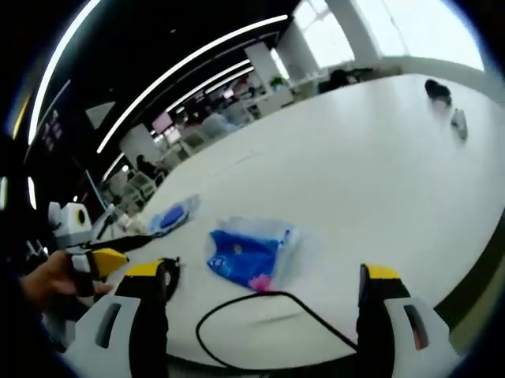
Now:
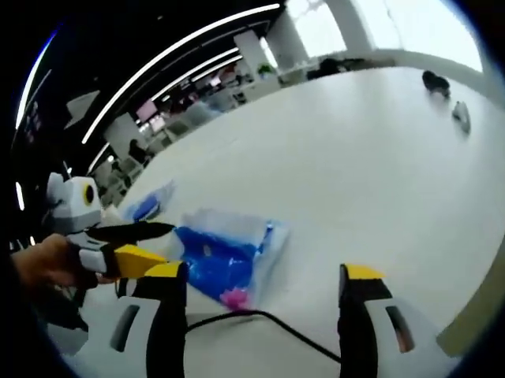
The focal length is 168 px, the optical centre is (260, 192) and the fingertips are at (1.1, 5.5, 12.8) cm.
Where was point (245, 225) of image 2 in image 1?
[270, 227]
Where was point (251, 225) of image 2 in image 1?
[274, 227]
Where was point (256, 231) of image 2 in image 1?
[278, 231]
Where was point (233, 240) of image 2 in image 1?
[261, 239]
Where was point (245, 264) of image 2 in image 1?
[269, 258]
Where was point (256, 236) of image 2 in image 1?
[278, 236]
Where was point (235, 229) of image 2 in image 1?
[261, 231]
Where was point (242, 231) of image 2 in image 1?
[267, 232]
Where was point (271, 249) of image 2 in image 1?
[289, 247]
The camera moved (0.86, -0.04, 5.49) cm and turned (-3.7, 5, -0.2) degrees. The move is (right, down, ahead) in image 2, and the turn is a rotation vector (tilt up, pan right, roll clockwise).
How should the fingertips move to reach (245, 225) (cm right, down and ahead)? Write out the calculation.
In image 1: (270, 227)
Lens distortion: too large to triangulate
Depth by eye ~ 15.8 cm
Right of the camera = (x - centre x) * depth / focal length = (245 - 260) * 15.8 / 168 = -1.4 cm
Down from the camera = (y - centre y) * depth / focal length = (225 - 192) * 15.8 / 168 = 3.1 cm
From the fingertips = (right, down, depth) - fingertips = (-1.4, 3.1, 15.8) - (1.1, 5.5, 12.8) = (-2.5, -2.4, 3.0) cm
Between the fingers? no
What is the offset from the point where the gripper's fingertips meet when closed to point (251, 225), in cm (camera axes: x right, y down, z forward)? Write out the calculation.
In image 1: (274, 227)
Lens distortion: small
With the camera's turn undone = (274, 227) rotated by (3.7, -5, 0.2) degrees = (259, 216)
Shift in y = 216 - 225 = -9 px, too small to triangulate
Depth by eye ~ 15.5 cm
Right of the camera ~ -0.8 cm
Down from the camera ~ 3.2 cm
From the fingertips = (right, down, depth) - fingertips = (-0.8, 3.2, 15.5) - (1.1, 5.5, 12.8) = (-1.9, -2.3, 2.7) cm
Between the fingers? no
